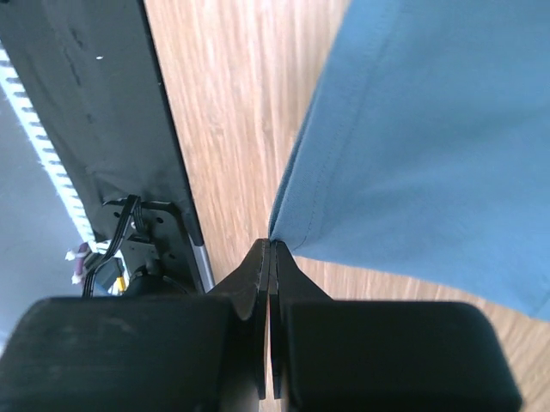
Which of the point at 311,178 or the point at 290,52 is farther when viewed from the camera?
the point at 311,178

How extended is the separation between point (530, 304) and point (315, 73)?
21.3 centimetres

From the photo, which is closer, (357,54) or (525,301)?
(357,54)

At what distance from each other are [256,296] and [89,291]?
30.7cm

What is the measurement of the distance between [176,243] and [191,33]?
166 millimetres

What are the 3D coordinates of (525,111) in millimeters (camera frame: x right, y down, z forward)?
(122, -46, 163)

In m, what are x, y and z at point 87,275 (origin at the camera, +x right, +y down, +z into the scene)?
(-0.182, 0.068, 0.322)

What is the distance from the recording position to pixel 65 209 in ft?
0.990

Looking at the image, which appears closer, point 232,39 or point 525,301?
point 232,39

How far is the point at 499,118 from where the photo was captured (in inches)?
6.61

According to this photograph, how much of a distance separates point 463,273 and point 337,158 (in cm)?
12.2

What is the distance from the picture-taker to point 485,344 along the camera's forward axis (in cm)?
3.2

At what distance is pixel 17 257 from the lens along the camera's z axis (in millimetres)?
365

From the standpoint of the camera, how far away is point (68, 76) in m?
0.218

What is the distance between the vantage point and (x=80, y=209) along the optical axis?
0.294m

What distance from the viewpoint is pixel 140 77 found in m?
0.208

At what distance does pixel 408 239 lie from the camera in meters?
0.221

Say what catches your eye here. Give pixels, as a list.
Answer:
- hem (296, 219)
